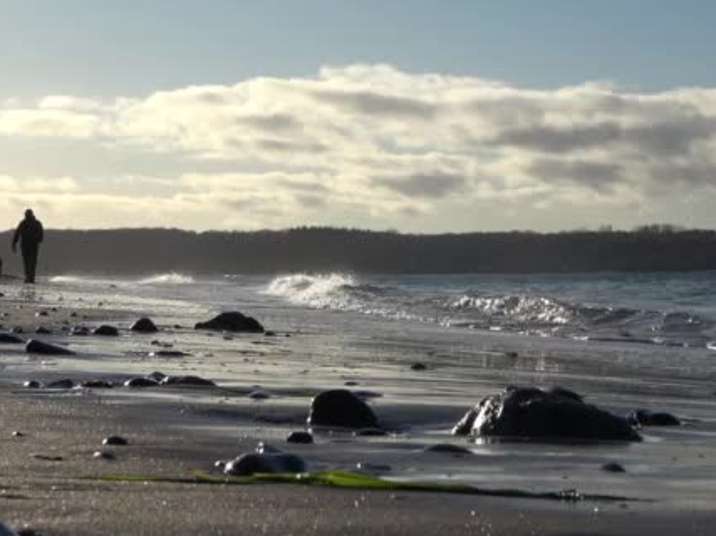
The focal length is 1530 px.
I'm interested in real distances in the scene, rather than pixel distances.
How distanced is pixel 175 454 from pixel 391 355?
765 centimetres

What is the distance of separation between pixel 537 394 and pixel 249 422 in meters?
1.18

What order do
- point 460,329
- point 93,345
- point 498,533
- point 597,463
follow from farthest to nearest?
1. point 460,329
2. point 93,345
3. point 597,463
4. point 498,533

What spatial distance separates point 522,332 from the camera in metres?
19.7

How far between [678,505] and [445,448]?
1441mm

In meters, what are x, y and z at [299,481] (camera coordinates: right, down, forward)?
(-0.15, 0.56, 4.02)

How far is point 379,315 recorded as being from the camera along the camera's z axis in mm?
24331

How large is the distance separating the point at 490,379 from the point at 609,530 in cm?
662

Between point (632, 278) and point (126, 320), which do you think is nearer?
point (126, 320)

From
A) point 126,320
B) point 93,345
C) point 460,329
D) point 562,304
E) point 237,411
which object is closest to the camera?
point 237,411

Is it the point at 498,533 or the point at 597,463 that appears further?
the point at 597,463

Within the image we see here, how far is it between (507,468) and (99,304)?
17918mm

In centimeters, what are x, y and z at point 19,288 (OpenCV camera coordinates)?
(-587, 36, 2666)

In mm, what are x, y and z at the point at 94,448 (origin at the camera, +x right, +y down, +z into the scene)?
(-829, 568, 4842)

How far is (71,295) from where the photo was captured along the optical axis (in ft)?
84.8

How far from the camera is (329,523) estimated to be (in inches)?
132

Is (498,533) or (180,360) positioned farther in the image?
(180,360)

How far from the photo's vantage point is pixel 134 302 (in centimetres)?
2498

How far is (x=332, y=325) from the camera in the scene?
1894 cm

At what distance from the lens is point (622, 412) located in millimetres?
7647

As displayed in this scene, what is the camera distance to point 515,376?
10.6 metres

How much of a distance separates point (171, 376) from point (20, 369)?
2.79ft

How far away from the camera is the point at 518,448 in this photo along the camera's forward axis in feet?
17.9
